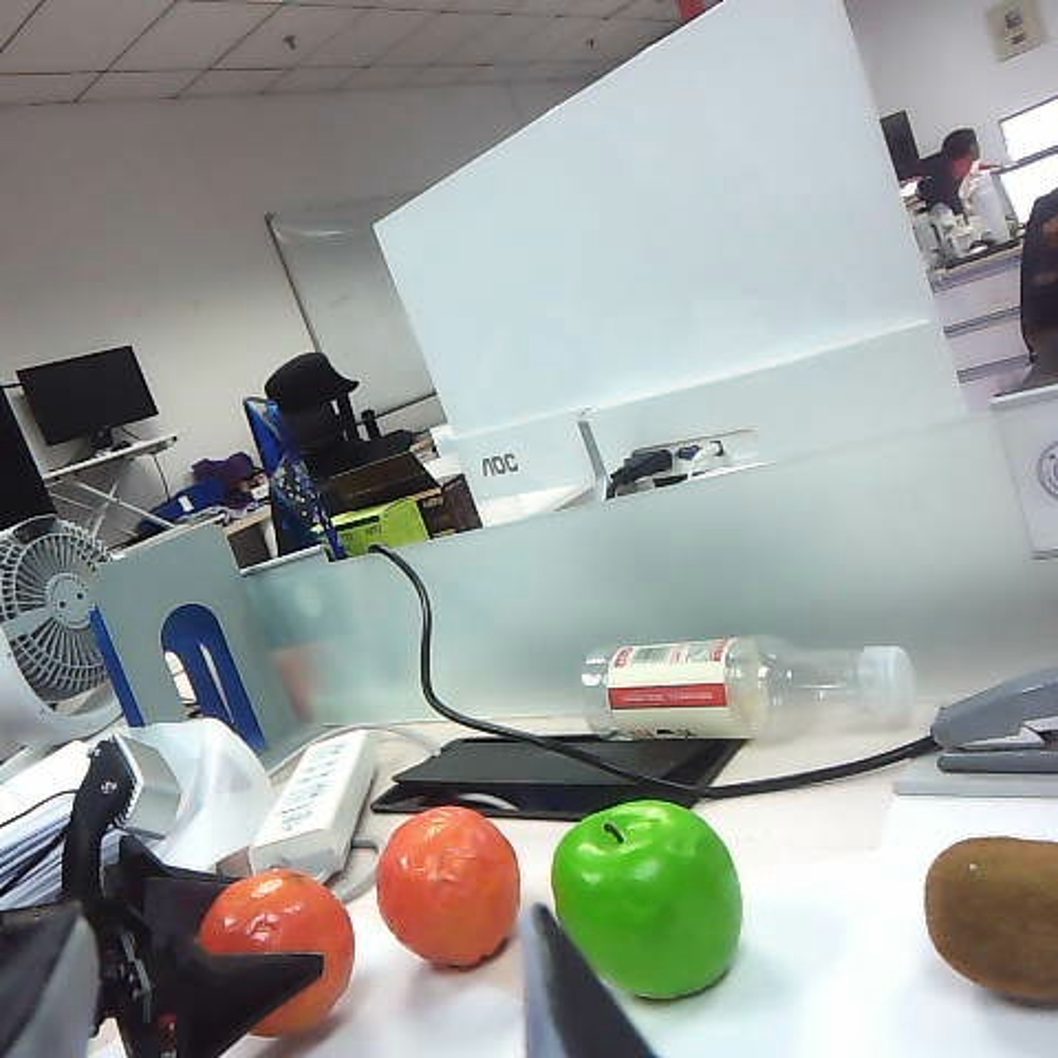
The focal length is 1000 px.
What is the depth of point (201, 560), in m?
0.974
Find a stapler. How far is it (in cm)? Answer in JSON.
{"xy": [1028, 726], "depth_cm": 49.0}
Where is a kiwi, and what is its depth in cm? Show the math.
Location: (1008, 898)
Endpoints: (1009, 838), (1009, 995)
Size in pixels = 995 - 838 = 157 px
Physical size ≈ 5.4 cm
Depth = focal length × physical size / size in pixels = 1000 × 5.4 / 157 = 34.4 cm
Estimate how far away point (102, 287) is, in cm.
446.4
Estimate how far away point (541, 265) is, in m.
0.888
